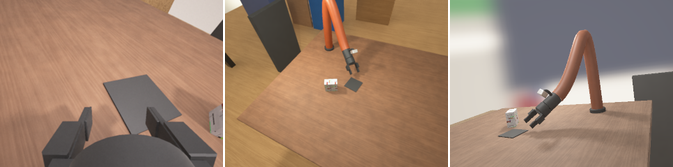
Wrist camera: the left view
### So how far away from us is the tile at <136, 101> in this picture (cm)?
20.4 centimetres.

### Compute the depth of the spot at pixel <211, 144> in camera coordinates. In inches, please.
7.2 inches.

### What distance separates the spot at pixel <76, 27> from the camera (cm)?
35.2 centimetres.

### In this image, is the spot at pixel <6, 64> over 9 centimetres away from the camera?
Yes.

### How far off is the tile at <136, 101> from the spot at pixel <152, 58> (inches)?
6.2 inches.

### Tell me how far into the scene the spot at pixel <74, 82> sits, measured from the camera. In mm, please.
208 millimetres.

